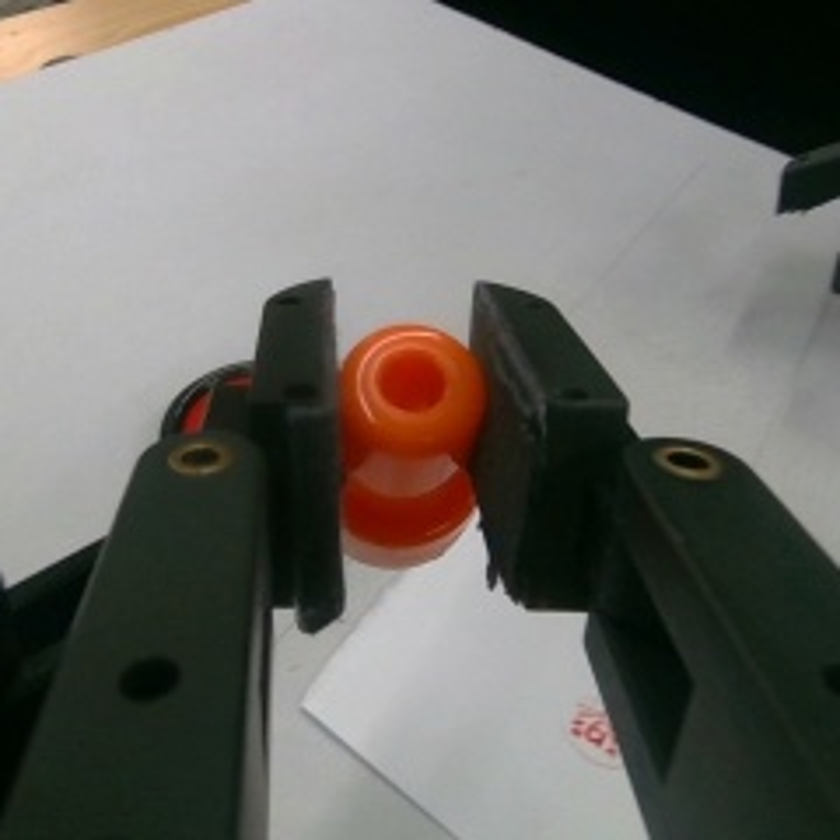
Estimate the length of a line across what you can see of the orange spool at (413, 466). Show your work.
Physical size ≈ 3.3 cm
Edges: (413, 327), (413, 565)
Size in the image = 565 - 327 = 238 px
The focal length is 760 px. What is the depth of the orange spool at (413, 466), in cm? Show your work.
Distance from the camera = focal length · physical size / size in the image = 760 · 3.3 / 238 = 10.5 cm
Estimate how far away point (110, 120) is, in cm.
37.1
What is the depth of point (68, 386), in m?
0.26
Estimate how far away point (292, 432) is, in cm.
8.0
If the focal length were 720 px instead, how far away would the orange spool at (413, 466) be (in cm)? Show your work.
Distance from the camera = focal length · physical size / size in the image = 720 · 3.3 / 238 = 10.0 cm
